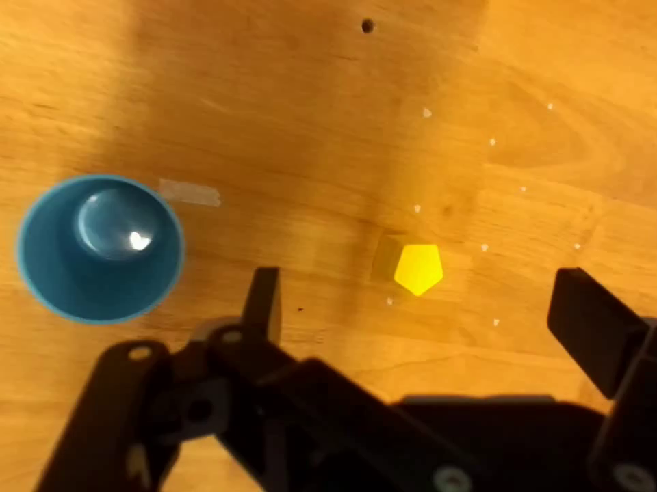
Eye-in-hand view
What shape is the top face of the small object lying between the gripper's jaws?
A pentagon
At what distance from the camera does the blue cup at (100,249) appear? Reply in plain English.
Approximately 35.4 cm.
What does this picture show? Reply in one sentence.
A black robotic gripper is held over a wooden surface with a blue cup on the left and a small yellow block to the right of the middle.
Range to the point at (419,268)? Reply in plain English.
Looks like 40.3 cm.
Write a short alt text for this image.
Gripper above cup and yellow block
